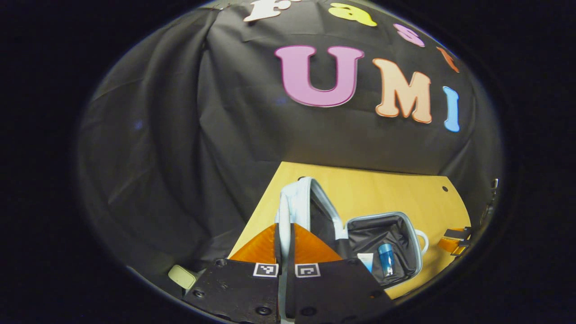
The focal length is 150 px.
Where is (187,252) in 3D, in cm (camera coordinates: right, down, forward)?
(-56.4, 56.9, 51.8)

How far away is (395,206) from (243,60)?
92.2 cm

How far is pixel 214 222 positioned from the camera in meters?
0.73

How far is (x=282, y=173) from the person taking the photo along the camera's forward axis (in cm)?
67.4

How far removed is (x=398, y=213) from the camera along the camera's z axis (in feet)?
1.11

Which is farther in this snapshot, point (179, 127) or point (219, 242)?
point (219, 242)

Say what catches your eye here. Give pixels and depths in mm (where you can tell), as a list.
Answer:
- white tube (367, 261): 270 mm
- pale green box (182, 276)

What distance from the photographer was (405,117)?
423mm

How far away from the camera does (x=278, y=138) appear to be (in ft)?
2.18

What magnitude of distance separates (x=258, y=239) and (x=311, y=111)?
1.798 feet

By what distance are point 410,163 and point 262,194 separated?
89.0 centimetres

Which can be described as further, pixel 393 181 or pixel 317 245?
pixel 393 181

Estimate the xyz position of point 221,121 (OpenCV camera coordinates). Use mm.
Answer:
(-310, -232, 599)

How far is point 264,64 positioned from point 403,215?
31.43 inches

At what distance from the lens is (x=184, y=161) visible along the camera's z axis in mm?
529

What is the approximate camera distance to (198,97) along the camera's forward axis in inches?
20.06

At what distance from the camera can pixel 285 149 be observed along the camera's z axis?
0.70 m

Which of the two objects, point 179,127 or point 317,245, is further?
point 179,127
